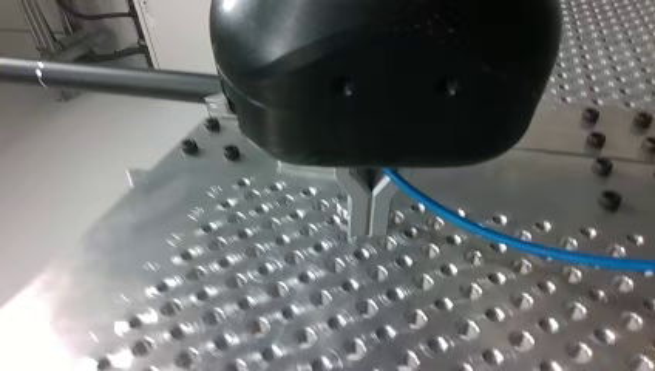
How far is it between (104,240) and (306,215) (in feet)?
0.341

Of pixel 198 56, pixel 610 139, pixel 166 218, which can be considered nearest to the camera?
pixel 166 218

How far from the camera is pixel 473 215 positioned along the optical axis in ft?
0.788

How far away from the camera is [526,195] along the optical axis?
0.251 m

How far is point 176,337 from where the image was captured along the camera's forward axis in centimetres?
19.4

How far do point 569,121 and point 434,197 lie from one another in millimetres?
122

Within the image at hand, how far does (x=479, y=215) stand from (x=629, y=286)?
0.232 feet

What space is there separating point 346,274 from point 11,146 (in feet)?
6.028

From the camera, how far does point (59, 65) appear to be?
19.34 inches

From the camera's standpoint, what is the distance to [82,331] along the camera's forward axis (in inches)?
7.84

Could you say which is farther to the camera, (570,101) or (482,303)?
(570,101)

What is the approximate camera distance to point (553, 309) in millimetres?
192

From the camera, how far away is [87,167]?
1.509 metres

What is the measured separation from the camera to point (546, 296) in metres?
0.198

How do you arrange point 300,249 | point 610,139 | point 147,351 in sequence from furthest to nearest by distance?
1. point 610,139
2. point 300,249
3. point 147,351

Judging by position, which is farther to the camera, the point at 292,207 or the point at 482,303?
the point at 292,207

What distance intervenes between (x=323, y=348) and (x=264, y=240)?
69mm

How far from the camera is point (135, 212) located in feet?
0.843

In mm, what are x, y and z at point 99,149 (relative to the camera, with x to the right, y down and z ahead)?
(-783, -158, 1594)

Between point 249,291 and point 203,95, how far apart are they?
29.0cm

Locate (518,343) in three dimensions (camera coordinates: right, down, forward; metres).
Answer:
(0.071, 0.057, 0.180)

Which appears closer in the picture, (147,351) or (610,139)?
(147,351)

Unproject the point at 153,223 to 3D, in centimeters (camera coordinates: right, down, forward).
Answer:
(-9.4, 1.5, 24.9)
